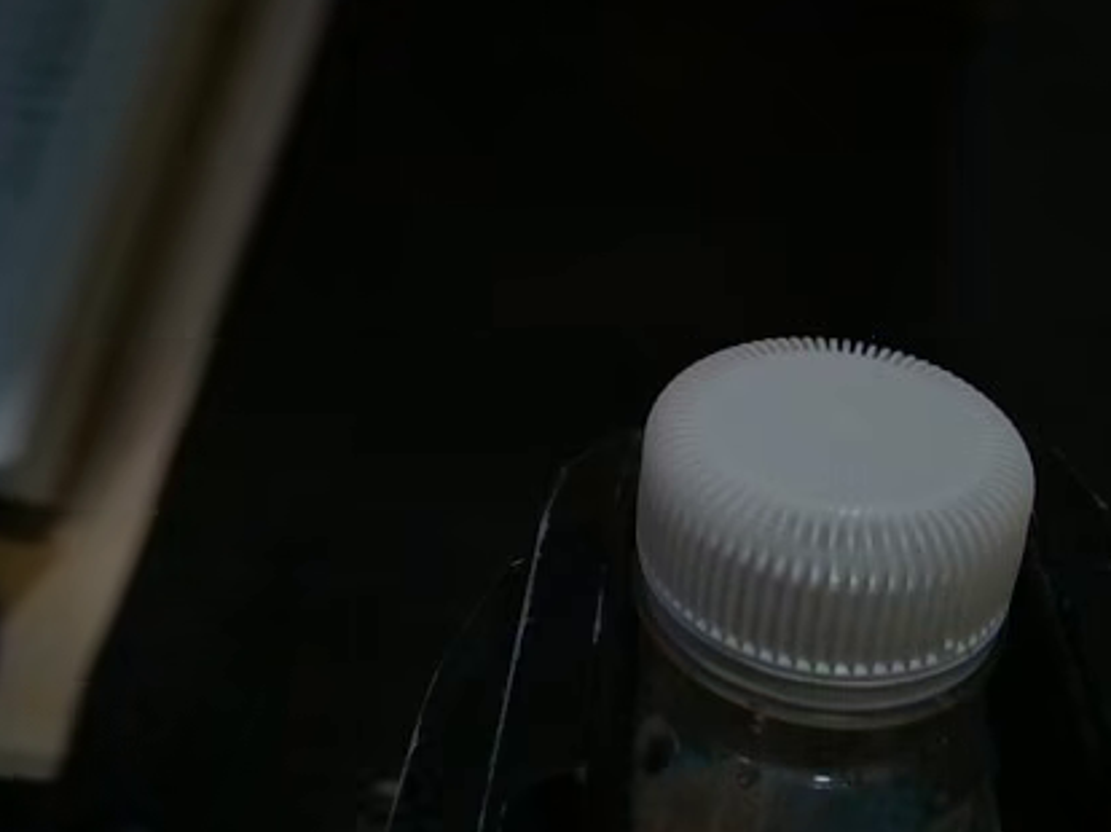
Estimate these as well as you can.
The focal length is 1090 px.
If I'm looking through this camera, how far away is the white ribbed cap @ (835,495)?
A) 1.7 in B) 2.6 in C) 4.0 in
B
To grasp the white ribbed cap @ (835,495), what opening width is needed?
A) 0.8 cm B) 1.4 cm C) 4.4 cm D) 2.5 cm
D
